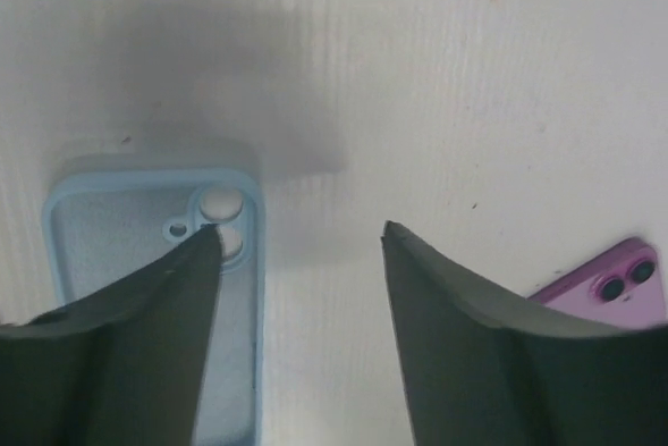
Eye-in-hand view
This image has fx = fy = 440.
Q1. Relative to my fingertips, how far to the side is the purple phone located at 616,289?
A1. right: 163 millimetres

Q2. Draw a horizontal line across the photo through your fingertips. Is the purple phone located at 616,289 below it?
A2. yes

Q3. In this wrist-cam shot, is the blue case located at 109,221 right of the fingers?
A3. no

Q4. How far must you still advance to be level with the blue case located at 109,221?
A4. around 9 millimetres

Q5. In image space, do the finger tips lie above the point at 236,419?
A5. yes

